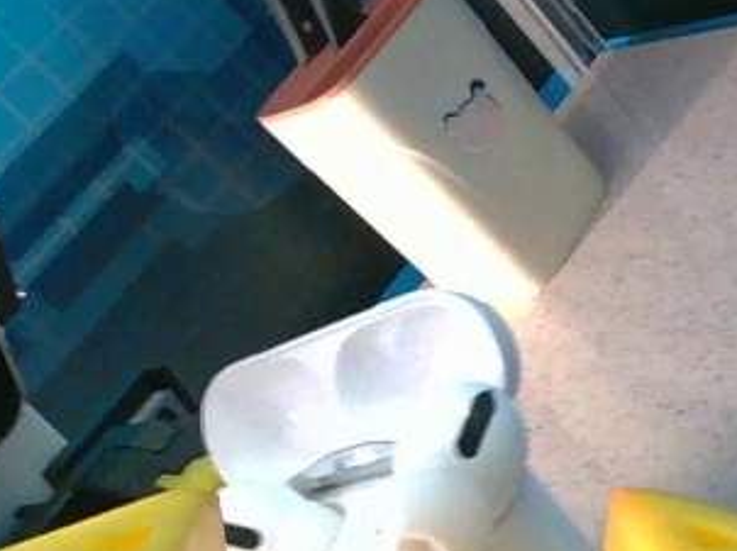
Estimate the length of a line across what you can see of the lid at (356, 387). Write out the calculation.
True span ≈ 1.8 cm
Edge pixels: (332, 325), (377, 439)
Apparent span = √((377 − 332)² + (439 − 325)²) = 123 px
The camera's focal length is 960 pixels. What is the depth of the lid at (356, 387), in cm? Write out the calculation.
Distance from the camera = focal length × true span ÷ apparent span = 960 × 1.8 ÷ 123 = 14.0 cm
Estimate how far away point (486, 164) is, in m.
0.628
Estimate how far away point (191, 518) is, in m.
0.082
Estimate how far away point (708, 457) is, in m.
0.447
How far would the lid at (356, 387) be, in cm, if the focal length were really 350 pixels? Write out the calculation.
Distance from the camera = focal length × true span ÷ apparent span = 350 × 1.8 ÷ 123 = 5.1 cm
